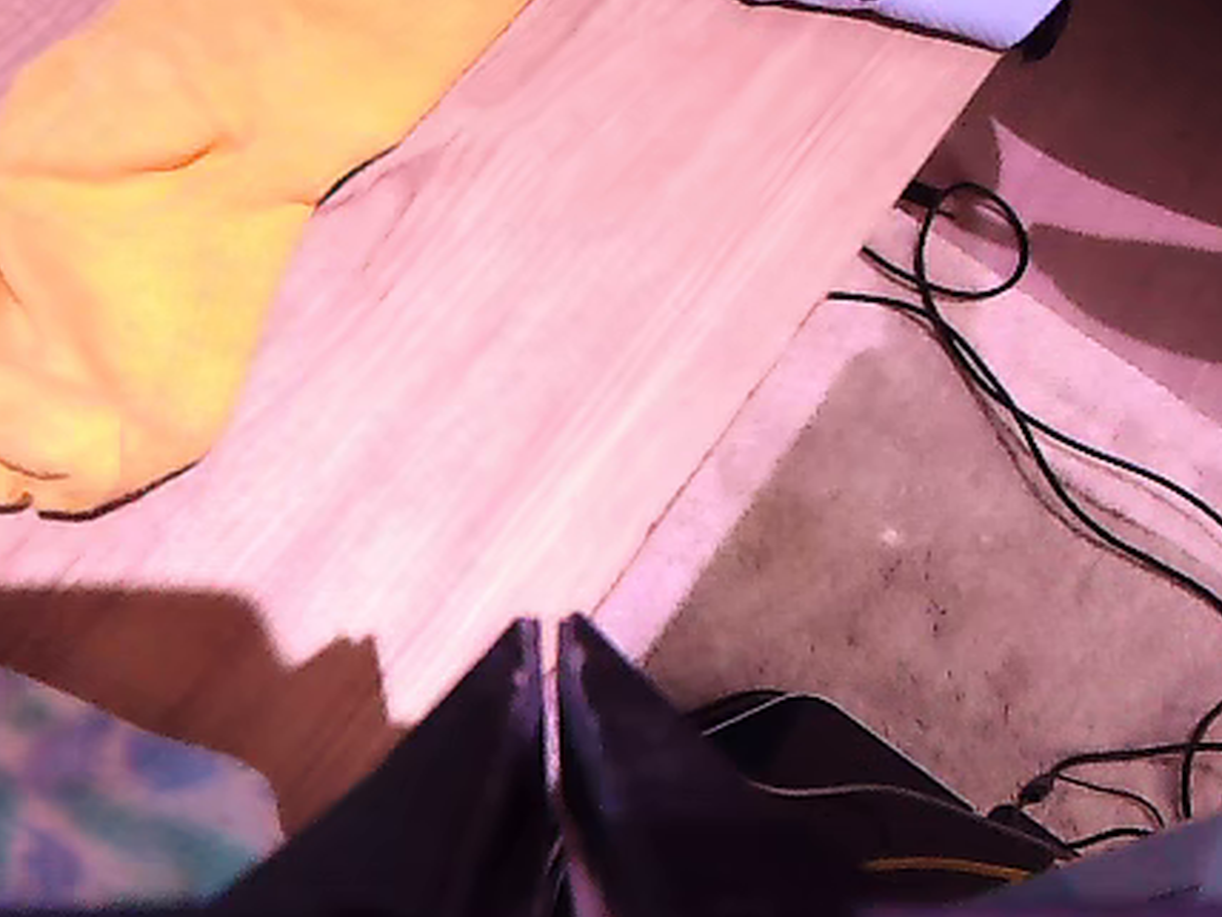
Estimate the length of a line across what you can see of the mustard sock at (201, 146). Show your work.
Real span ≈ 6.8 cm
Edge pixels: (59, 43), (307, 222)
Span in pixels = √((307 − 59)² + (222 − 43)²) = 306 px
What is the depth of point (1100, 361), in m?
1.272
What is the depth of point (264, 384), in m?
0.278
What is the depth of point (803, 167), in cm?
33.0
